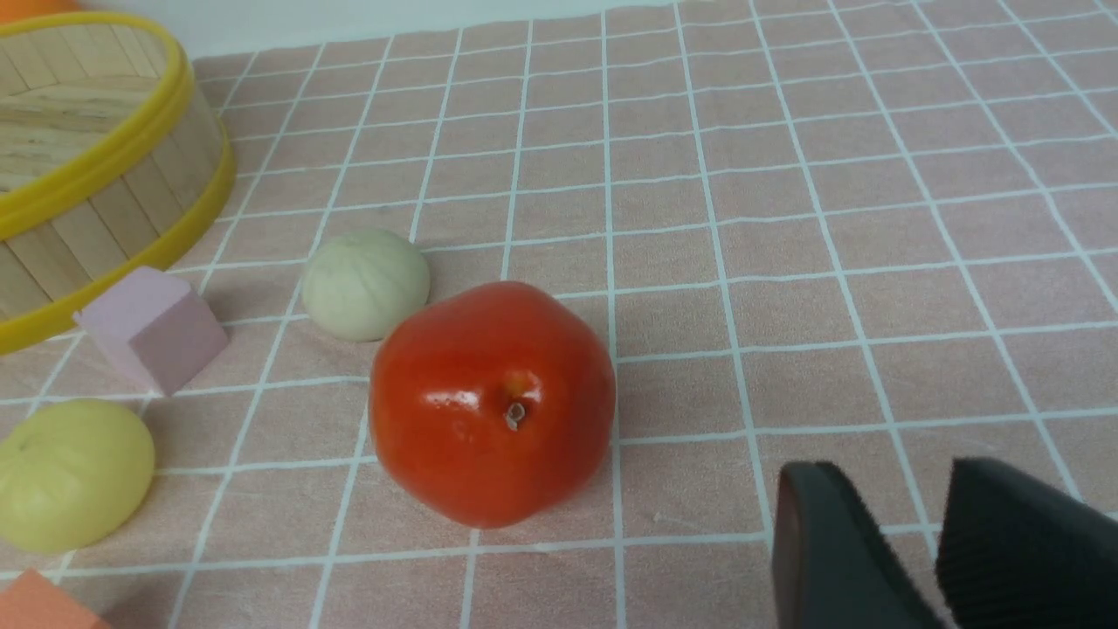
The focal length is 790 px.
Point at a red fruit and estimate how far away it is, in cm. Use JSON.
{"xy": [494, 390], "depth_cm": 22.8}
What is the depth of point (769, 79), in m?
0.447
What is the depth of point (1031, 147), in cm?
37.4
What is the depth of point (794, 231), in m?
0.356
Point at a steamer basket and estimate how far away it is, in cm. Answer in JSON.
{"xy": [118, 171], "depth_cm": 36.3}
